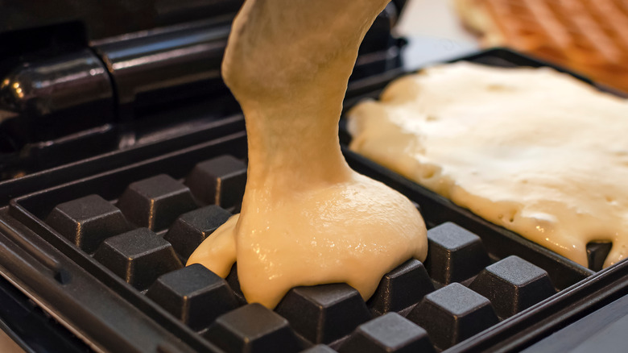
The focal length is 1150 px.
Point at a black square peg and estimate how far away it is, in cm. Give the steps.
Pixel: (324, 311)
Edge pixels: (275, 310), (369, 313)
Apparent size = √((369 − 275)² + (313 − 310)²) = 94 px
Physical size ≈ 2.1 cm
Distance from the camera = focal length × physical size / apparent size = 1150 × 2.1 / 94 = 25.7 cm
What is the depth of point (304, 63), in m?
0.256
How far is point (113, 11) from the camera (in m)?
0.336
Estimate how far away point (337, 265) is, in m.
0.262
